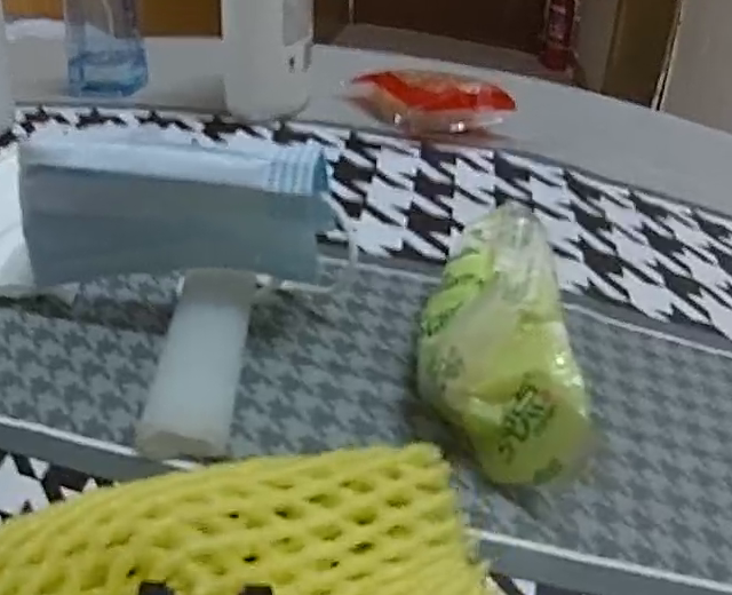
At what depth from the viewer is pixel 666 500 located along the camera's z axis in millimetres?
175

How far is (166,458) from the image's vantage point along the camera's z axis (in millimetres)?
166

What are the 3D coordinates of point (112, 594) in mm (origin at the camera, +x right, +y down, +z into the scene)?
(-49, 58, 122)

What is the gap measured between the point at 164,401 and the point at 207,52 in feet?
1.180

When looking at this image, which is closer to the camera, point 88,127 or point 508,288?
point 508,288

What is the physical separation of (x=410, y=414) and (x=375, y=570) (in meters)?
0.058

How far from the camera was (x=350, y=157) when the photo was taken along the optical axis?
326 millimetres

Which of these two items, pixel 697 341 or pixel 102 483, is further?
pixel 697 341

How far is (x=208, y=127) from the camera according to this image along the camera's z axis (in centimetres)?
34.5

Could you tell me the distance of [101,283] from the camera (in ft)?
0.741

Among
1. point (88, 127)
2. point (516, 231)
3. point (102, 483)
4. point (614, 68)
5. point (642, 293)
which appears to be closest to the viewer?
point (102, 483)

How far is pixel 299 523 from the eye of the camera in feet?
0.463

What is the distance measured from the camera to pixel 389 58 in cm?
47.7

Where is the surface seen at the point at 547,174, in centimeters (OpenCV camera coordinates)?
(9.2, -6.3, 34.0)

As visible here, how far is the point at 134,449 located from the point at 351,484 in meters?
0.058

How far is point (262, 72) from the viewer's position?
13.28 inches

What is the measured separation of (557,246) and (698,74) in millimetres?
1674

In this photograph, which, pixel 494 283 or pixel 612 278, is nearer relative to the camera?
pixel 494 283

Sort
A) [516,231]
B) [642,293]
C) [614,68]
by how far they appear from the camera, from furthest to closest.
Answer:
[614,68], [642,293], [516,231]

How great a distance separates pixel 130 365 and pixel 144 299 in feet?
0.112

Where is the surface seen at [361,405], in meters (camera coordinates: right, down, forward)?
(-0.001, 0.029, 0.191)

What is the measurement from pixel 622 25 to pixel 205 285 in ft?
8.955

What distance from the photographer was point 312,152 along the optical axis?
184 millimetres
